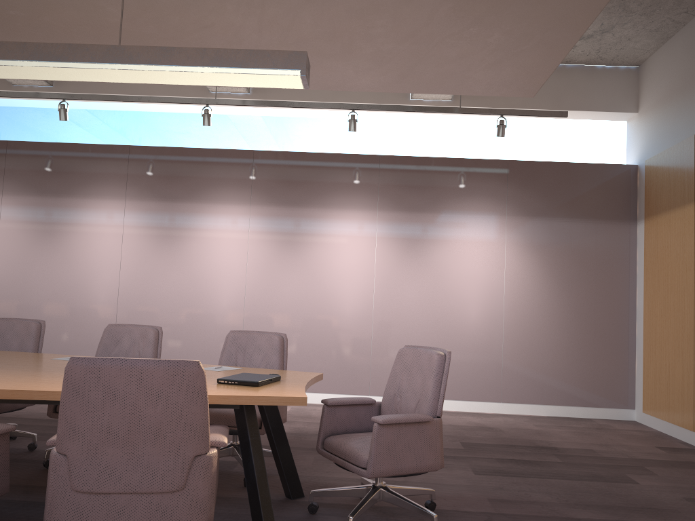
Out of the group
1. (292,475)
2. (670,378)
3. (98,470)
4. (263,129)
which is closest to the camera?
(98,470)

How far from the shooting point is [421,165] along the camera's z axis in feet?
24.1

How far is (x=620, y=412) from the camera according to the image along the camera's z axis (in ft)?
23.1

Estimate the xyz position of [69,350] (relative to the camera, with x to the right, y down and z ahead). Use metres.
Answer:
(-3.37, 1.09, 7.30)

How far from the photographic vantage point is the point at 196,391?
2.19 meters

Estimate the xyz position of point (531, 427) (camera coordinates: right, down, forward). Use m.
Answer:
(1.92, 1.75, 6.29)

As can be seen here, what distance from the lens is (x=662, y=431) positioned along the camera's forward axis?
251 inches

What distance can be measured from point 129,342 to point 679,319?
5.27 metres

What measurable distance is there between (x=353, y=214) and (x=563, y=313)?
2769mm

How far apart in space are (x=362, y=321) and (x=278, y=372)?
3599mm

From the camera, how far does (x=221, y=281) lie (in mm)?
7314

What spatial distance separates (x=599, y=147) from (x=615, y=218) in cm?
102

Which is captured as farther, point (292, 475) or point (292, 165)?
point (292, 165)

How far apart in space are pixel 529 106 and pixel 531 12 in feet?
12.1

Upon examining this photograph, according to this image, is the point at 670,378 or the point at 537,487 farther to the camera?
the point at 670,378

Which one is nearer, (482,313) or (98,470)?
(98,470)

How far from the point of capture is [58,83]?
7.58m

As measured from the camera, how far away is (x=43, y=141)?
310 inches

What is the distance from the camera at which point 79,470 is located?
83.2 inches

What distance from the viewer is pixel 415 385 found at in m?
3.47

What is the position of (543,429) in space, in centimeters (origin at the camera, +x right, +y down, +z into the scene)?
(203, 175, 624)

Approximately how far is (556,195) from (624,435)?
2827 mm

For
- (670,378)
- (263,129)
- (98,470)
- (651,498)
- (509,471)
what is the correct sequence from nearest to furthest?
(98,470)
(651,498)
(509,471)
(670,378)
(263,129)
